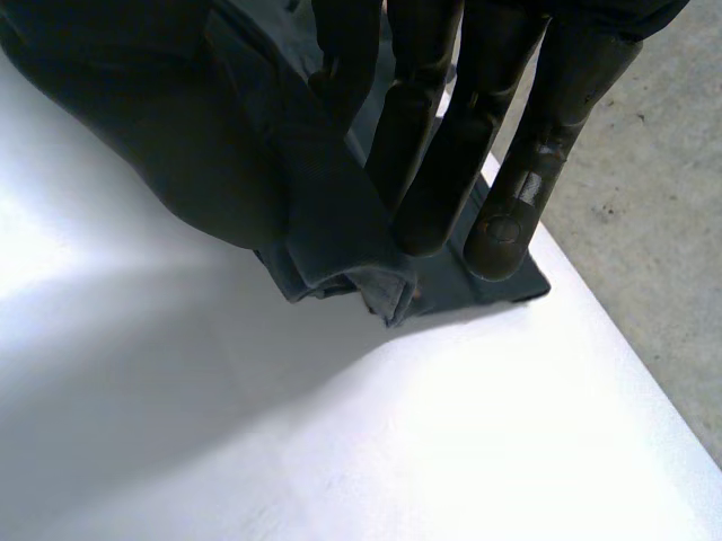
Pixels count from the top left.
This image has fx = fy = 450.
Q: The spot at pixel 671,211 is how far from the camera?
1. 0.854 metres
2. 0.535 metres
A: 2
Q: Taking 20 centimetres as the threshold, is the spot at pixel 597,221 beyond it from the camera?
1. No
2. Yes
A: 2
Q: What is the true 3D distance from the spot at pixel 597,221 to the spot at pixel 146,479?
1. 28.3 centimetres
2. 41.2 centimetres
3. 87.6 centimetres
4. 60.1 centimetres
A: 4
